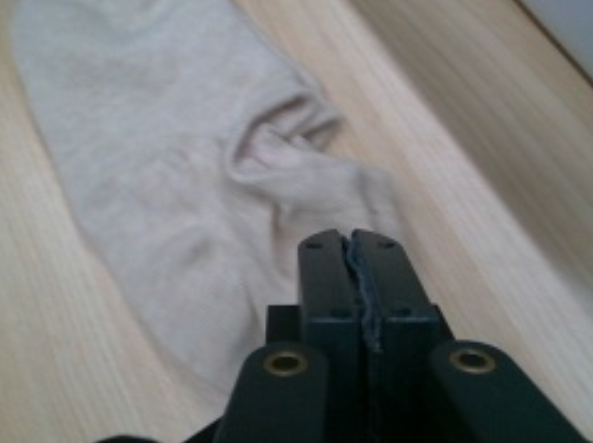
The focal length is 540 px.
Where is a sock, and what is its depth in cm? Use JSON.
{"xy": [185, 173], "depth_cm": 17.7}
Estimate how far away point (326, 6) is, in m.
0.188
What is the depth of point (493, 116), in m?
0.168
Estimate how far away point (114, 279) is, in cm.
17.1
